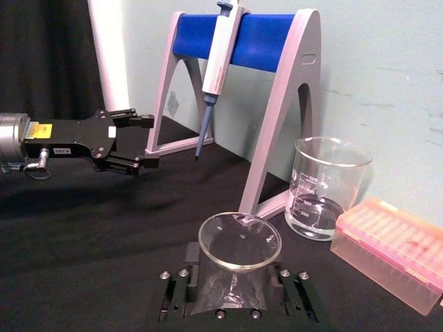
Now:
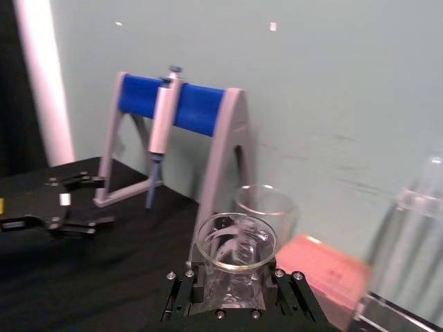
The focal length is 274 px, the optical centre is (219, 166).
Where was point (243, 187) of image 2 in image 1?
[305, 139]
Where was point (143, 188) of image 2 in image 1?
[194, 143]
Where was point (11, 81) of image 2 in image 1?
[77, 38]
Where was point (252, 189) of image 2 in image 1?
[316, 143]
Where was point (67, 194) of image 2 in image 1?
[114, 127]
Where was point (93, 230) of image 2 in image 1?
[138, 164]
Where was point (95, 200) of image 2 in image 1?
[145, 150]
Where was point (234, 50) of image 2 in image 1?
out of view
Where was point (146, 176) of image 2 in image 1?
[197, 133]
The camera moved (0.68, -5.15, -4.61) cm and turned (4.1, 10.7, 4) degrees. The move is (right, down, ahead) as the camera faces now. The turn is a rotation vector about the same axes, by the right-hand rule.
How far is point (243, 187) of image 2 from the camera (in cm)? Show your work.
Same point in image 1: (305, 139)
Lens distortion: small
Without the rotation = (305, 139) rotated by (-4.1, -10.7, -4) degrees = (250, 155)
Disparity in y = 155 − 187 = -32 px
Pixels from centre = 155 − 166 = -11 px
Depth = (focal length × move down − pixels from centre × move ahead) ÷ disparity = (274 × (-5.15) − (-11) × (-4.61)) ÷ (-32) = (-1411.1 − 50.71) ÷ (-32) = -1461.81 ÷ (-32) = 45.7 cm
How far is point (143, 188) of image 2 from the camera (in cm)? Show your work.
Same point in image 1: (194, 143)
Lens distortion: small
Without the rotation = (194, 143) rotated by (-4.1, -10.7, -4) degrees = (140, 166)
Disparity in y = 166 − 188 = -22 px
Pixels from centre = 166 − 166 = 0 px
Depth = (focal length × move down − pixels from centre × move ahead) ÷ disparity = (274 × (-5.15) − 0 × (-4.61)) ÷ (-22) = (-1411.1 − 0) ÷ (-22) = -1411.1 ÷ (-22) = 64.1 cm
